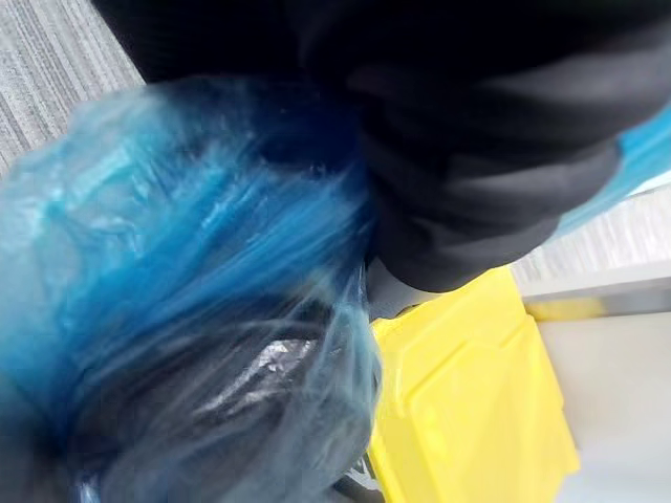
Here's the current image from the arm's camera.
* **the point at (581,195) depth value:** 6.2 cm
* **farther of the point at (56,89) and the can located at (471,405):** the point at (56,89)
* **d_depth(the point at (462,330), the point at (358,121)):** 26.6 cm
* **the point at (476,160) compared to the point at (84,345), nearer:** the point at (476,160)
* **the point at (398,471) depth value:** 25.7 cm
